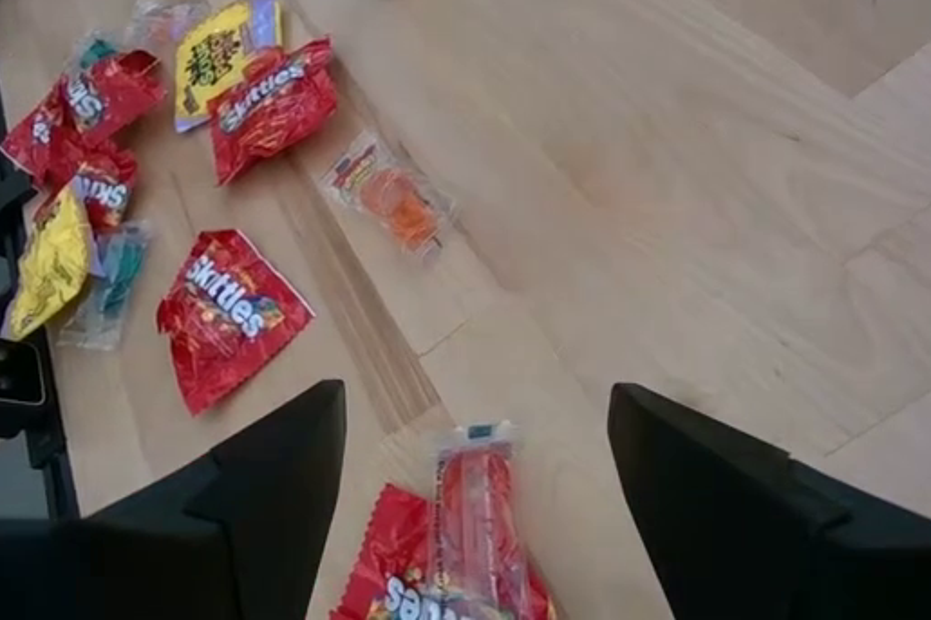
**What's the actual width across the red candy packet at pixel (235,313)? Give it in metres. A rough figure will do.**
My estimate is 0.06 m.

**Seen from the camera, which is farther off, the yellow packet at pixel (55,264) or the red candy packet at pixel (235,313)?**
The yellow packet is more distant.

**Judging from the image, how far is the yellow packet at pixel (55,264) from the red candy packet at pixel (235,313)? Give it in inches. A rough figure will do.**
That's roughly 5 in.

